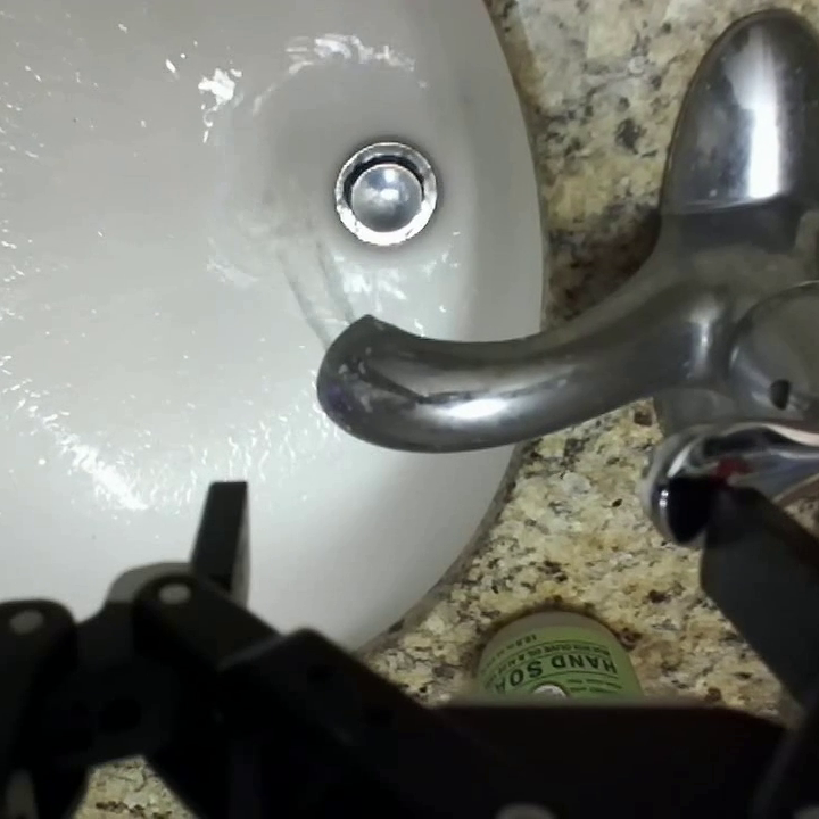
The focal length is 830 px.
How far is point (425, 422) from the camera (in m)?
0.237
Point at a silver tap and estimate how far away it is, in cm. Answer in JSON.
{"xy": [752, 333], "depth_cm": 22.8}
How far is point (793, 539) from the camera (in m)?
0.133
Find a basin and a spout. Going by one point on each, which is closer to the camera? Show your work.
Basin: at (9, 257), depth ≈ 42.1 cm
Spout: at (419, 394), depth ≈ 23.5 cm
Depths: 23.5 < 42.1
Closer to the camera: spout
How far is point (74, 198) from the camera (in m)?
0.416
